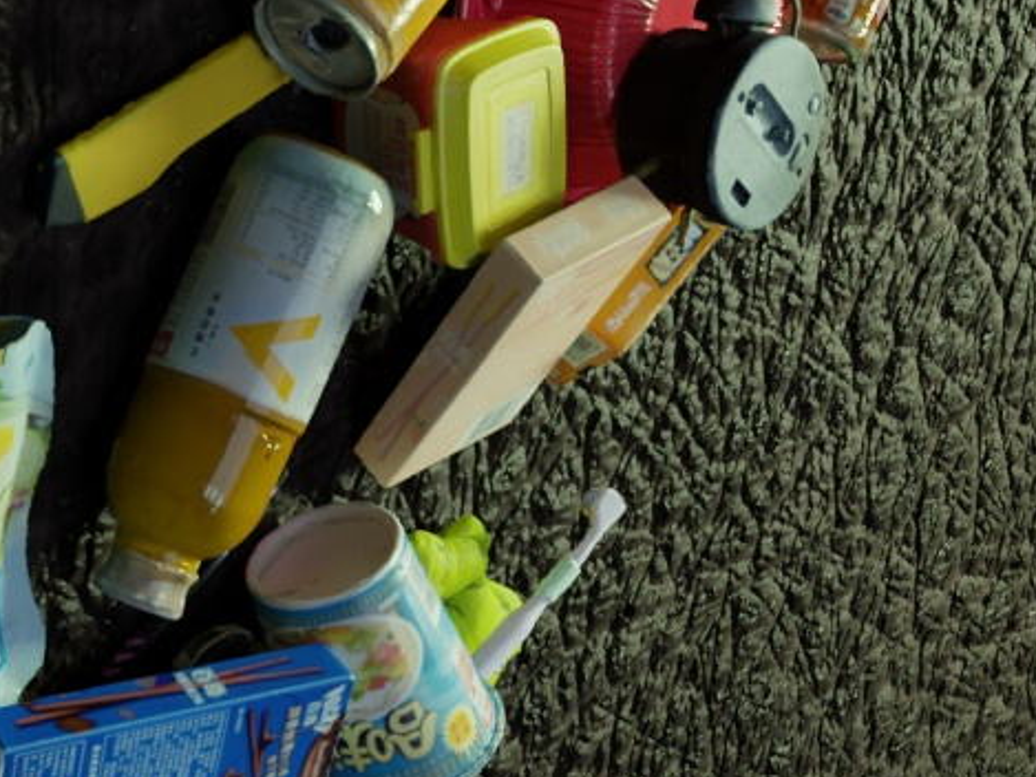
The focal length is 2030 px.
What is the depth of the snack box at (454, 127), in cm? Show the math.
Edges: (453, 18), (453, 268)
Physical size ≈ 10.1 cm
Apparent size = 268 - 18 = 250 px
Distance from the camera = focal length * physical size / apparent size = 2030 * 10.1 / 250 = 82.0 cm
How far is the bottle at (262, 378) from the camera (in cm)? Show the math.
Edges: (336, 151), (130, 608)
Physical size ≈ 19.4 cm
Apparent size = sqrt((336 - 130)^2 + (608 - 151)^2) = 501 px
Distance from the camera = focal length * physical size / apparent size = 2030 * 19.4 / 501 = 78.6 cm
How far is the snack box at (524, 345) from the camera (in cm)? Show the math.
Edges: (630, 178), (381, 485)
Physical size ≈ 16.8 cm
Apparent size = sqrt((630 - 381)^2 + (485 - 178)^2) = 395 px
Distance from the camera = focal length * physical size / apparent size = 2030 * 16.8 / 395 = 86.3 cm
